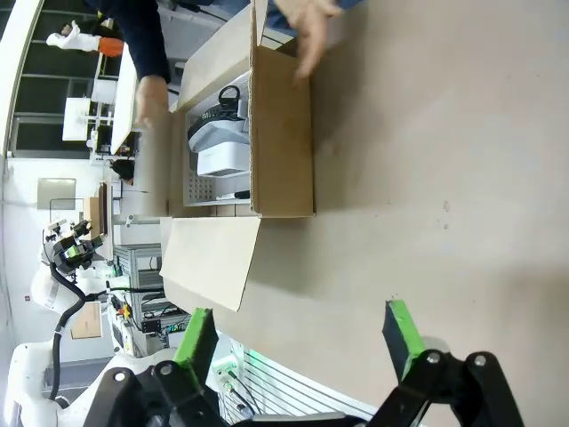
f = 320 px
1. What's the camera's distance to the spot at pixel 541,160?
Around 24.2 cm.
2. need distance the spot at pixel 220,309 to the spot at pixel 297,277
Around 30.4 cm.
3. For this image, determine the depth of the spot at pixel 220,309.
Around 75.1 cm.
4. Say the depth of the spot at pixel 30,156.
Around 453.4 cm.
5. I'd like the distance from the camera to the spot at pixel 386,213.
Around 39.5 cm.
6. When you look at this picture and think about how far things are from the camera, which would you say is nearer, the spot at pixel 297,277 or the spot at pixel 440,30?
The spot at pixel 440,30.
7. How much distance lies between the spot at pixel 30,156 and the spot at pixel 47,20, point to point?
Around 281.0 cm.
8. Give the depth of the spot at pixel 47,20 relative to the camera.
Around 417.9 cm.
